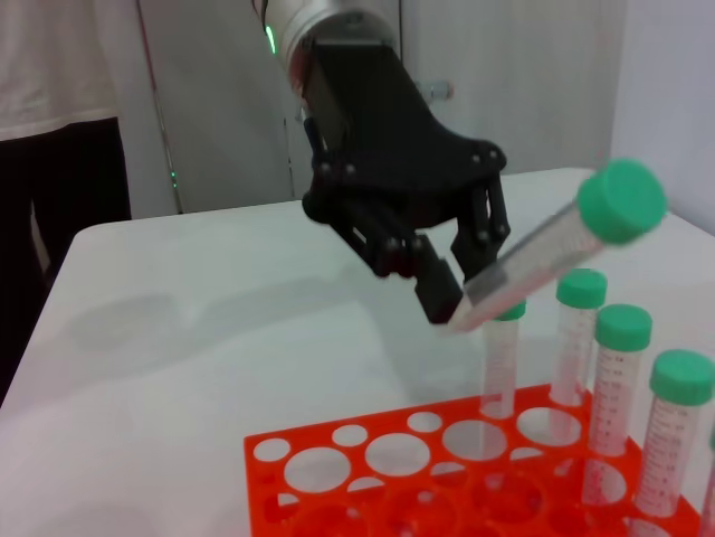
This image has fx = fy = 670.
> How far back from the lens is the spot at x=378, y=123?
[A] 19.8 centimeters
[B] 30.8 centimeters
B
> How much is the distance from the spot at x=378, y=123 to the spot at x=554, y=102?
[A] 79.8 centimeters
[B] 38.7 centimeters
A
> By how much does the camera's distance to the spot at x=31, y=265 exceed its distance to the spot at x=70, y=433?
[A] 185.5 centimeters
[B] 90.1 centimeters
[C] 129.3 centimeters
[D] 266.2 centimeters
B
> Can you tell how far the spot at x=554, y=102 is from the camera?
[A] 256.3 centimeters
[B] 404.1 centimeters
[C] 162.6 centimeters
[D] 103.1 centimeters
D
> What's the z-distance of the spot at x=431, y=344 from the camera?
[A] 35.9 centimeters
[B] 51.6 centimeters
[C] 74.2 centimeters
B
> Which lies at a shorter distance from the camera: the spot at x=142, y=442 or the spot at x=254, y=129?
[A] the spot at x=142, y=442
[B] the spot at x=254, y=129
A
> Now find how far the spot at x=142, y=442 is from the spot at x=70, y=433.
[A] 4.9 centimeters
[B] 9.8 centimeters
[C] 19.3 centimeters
A
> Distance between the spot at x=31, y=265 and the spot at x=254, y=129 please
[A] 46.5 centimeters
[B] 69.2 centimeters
B
